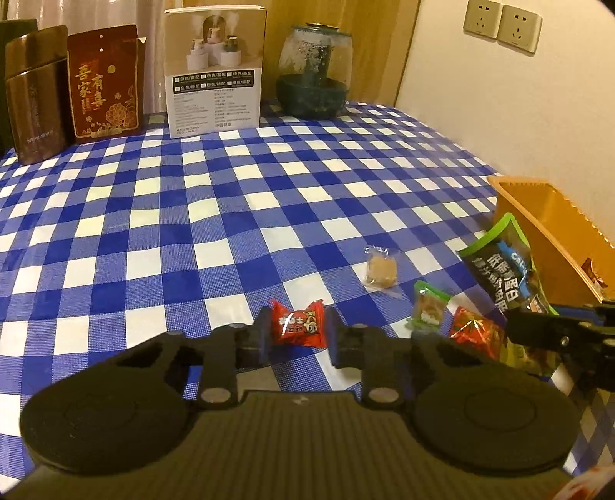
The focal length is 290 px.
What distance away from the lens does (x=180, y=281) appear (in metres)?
0.185

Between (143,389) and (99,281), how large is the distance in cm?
15.7

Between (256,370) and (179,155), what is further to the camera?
(179,155)

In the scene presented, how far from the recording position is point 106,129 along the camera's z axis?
1.077ft

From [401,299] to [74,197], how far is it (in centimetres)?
32.8

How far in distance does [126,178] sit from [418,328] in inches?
12.42

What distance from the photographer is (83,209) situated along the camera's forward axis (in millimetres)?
222

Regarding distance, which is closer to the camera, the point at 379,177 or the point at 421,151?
the point at 379,177

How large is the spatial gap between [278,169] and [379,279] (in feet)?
0.586

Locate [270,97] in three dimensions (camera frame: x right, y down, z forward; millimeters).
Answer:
(-55, -278, 498)

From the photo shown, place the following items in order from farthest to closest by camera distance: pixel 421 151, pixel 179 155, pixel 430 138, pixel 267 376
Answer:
pixel 430 138, pixel 421 151, pixel 179 155, pixel 267 376

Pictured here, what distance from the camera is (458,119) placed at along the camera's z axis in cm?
49.8

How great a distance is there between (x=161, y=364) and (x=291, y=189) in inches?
9.38

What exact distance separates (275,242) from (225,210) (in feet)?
0.198

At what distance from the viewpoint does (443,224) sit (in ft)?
0.919

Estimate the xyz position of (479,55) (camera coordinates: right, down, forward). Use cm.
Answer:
(36.0, -37.3, 39.3)

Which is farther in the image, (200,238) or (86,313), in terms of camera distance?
(200,238)

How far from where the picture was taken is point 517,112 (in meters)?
0.369

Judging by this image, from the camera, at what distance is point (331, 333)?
0.113 m

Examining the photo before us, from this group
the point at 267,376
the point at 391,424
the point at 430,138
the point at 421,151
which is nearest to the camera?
the point at 391,424

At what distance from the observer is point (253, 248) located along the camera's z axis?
220 millimetres

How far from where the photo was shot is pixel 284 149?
0.357 meters

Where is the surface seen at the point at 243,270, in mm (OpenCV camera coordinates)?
(-40, 20, 203)
